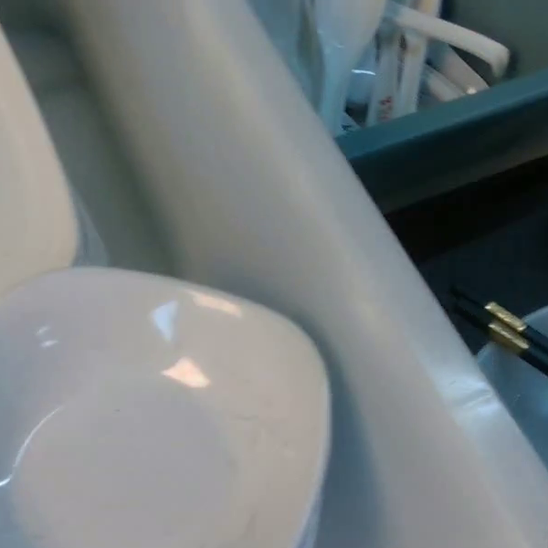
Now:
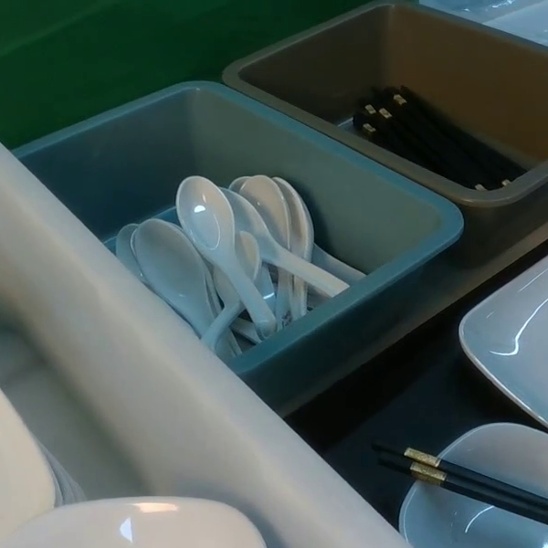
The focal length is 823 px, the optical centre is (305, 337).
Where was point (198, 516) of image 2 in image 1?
[255, 325]
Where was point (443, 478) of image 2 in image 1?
[525, 346]
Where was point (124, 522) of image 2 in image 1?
[162, 309]
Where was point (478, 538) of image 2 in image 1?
[538, 422]
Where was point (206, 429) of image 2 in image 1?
[286, 220]
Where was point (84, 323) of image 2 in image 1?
[151, 43]
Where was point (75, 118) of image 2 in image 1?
out of view
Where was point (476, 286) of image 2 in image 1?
out of view
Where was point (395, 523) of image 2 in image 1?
hidden
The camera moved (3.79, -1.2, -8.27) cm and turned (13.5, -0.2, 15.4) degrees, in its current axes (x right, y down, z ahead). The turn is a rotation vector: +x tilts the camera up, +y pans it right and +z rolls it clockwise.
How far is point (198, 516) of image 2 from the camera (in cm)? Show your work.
Match in image 1: (255, 325)
Lens distortion: small
Without the rotation = (255, 325) rotated by (-13.5, 0.2, -15.4) degrees = (282, 533)
Parallax in x = 282 - 198 = 84 px
Pixels from centre = 282 - 305 = -23 px
Depth = (focal length · move right - pixels from centre · move ahead) / parallax = (823 · 3.79 - (-23) · (-8.27)) / 84 = (3119.17 - 190.21) / 84 = 2928.96 / 84 = 34.9 cm
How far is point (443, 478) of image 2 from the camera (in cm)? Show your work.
Match in image 1: (525, 346)
Lens distortion: small
Without the rotation = (525, 346) rotated by (-13.5, 0.2, -15.4) degrees = (554, 480)
Parallax in x = 554 - 443 = 111 px
Pixels from centre = 554 - 305 = 249 px
Depth = (focal length · move right - pixels from centre · move ahead) / parallax = (823 · 3.79 - 249 · (-8.27)) / 111 = (3119.17 - (-2059.23)) / 111 = 5178.4 / 111 = 46.7 cm
